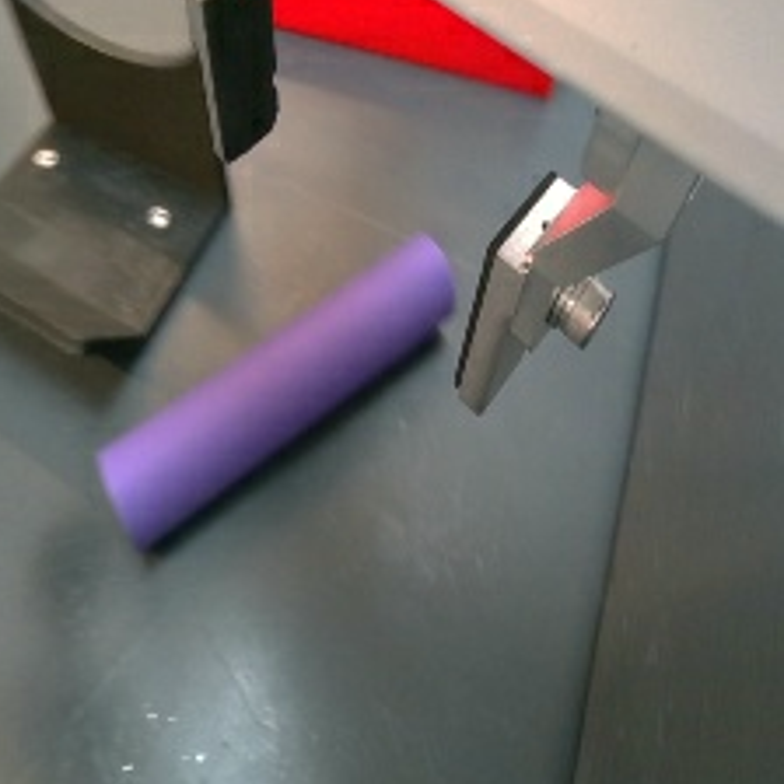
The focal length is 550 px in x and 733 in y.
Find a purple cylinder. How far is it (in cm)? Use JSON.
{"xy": [155, 474], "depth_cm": 19.4}
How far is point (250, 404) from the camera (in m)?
0.206
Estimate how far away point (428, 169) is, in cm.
30.3
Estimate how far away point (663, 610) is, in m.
0.178
